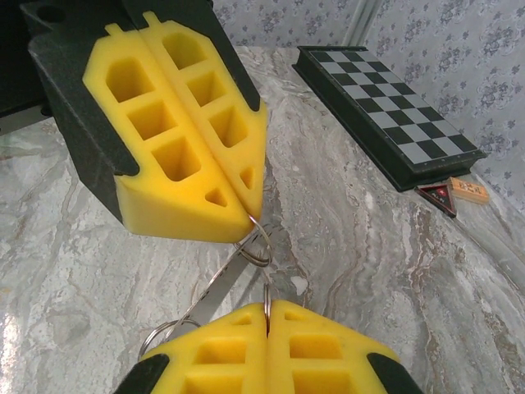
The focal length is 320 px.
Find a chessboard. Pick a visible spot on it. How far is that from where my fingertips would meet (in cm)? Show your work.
Where the fingertips would meet: pixel (267, 318), depth ≈ 9.3 cm
Chessboard: pixel (416, 148), depth ≈ 49.7 cm
Forward = object depth − fingertip depth = 49.7 − 9.3 = 40.4 cm
Right of the fingertips ≈ 23.7 cm
Down from the fingertips ≈ -11.2 cm
Total distance = √(forward² + right² + down²) = √(40.4² + 23.7² + (-11.2)²) = 48.2 cm
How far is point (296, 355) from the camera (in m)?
0.072
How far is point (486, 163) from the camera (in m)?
0.582
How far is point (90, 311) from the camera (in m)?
0.284
